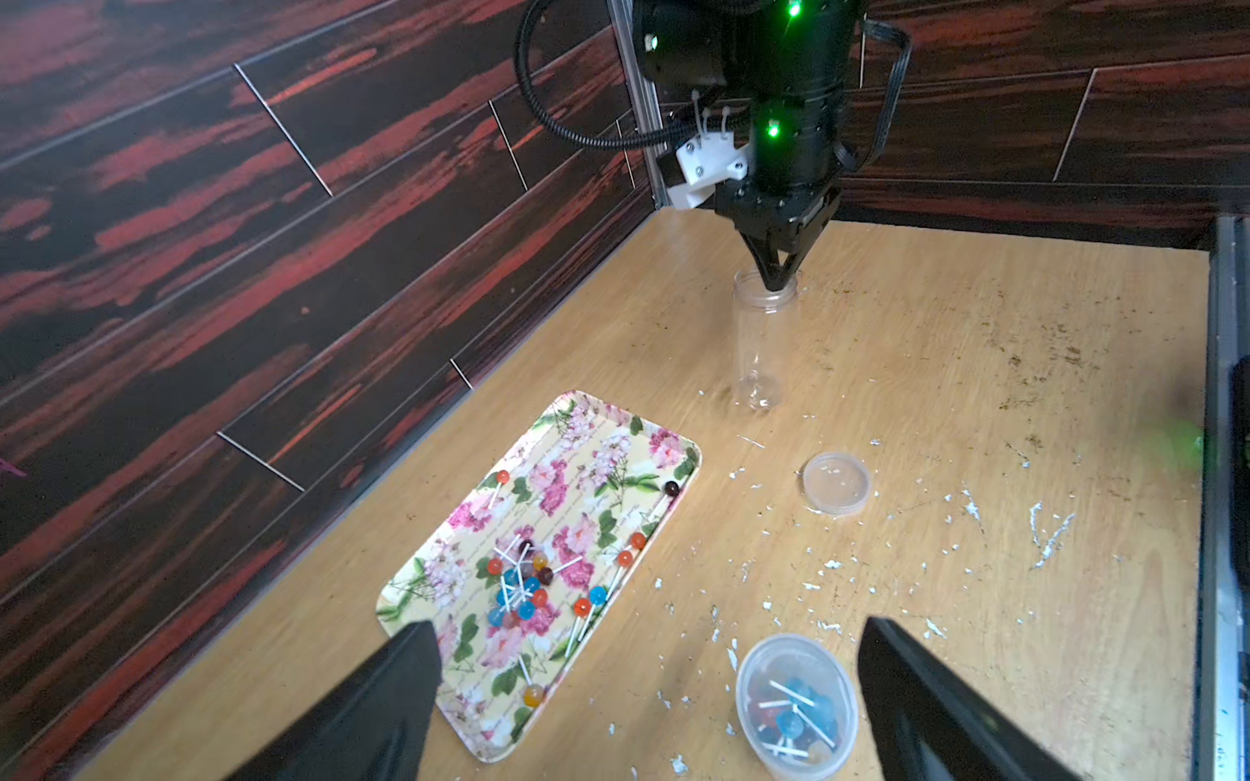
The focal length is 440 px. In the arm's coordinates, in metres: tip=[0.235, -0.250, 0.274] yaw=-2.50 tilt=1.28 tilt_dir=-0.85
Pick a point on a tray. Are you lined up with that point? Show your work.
Tray: at (675, 460)
Where the gripper would land, going straight down: below the image
Error right in the image ≈ -0.032 m
Error up in the image ≈ 0.246 m
Image right, in the arm's axes = (cos(yaw), sin(yaw)) = (cos(-2.50), sin(-2.50)) = (-0.801, -0.598)
Image up, in the arm's axes = (-sin(yaw), cos(yaw)) = (0.598, -0.801)
Move = error right · image right + error up · image up = -0.032 · (-0.801, -0.598) + 0.246 · (0.598, -0.801) = (0.173, -0.178) m
New position = tip + move = (0.235, -0.250) + (0.173, -0.178) = (0.408, -0.428) m
Length of the move = √(0.173² + (-0.178)²) = 0.248 m
Lined up (within 0.02 m)? 0.248 ≥ 0.02, so no
